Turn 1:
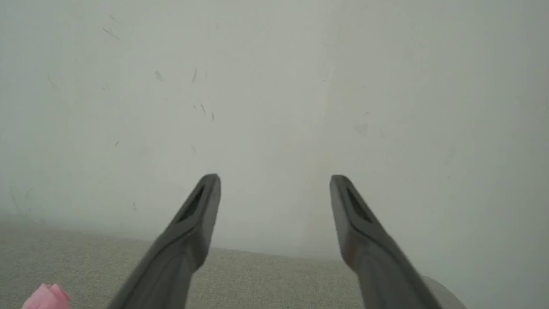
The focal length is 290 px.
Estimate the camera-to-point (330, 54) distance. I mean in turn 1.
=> 0.467 m
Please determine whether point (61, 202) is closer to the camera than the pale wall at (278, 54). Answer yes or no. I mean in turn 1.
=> no
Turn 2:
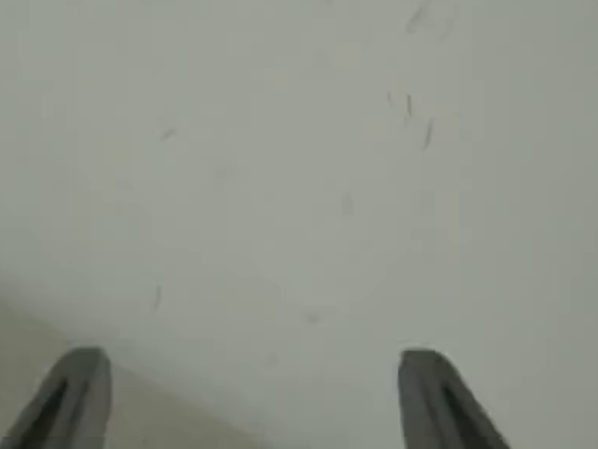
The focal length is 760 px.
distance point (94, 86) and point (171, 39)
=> 0.075 m
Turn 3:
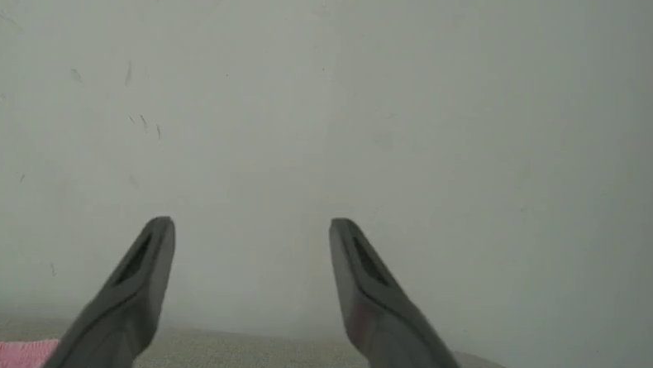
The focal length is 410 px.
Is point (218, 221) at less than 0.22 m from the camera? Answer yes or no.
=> no
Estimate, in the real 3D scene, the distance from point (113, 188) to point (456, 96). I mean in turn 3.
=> 0.416 m
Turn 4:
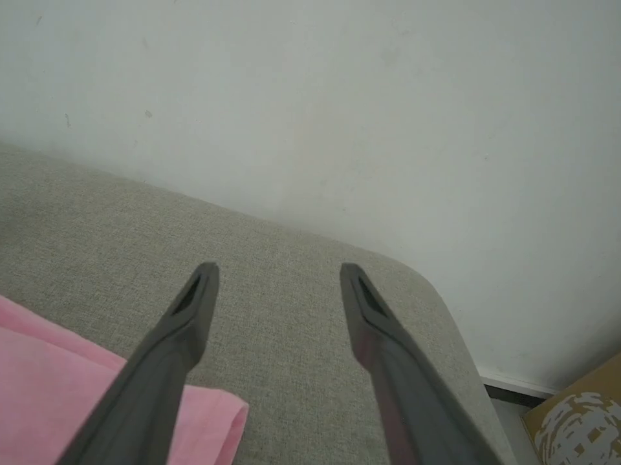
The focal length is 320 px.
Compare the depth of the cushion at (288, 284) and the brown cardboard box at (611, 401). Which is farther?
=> the brown cardboard box
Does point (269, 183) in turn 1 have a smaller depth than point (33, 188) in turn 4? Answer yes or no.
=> no
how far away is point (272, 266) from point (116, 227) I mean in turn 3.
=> 0.205 m
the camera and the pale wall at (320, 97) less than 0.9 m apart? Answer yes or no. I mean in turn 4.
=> yes
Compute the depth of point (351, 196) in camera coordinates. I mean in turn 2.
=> 0.510 m
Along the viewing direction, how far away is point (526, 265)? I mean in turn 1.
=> 0.567 m
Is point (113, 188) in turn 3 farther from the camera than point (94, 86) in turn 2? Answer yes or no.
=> no
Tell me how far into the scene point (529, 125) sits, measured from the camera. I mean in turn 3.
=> 0.507 m
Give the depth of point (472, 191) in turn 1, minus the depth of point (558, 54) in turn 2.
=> 0.085 m
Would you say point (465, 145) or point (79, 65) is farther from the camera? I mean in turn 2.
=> point (79, 65)
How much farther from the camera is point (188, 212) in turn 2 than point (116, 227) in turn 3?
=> 0.077 m
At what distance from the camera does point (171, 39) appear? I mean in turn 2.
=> 0.526 m
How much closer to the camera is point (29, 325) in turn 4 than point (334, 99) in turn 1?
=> 0.323 m
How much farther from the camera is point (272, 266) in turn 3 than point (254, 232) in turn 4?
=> 0.174 m
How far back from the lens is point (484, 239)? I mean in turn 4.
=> 0.531 m
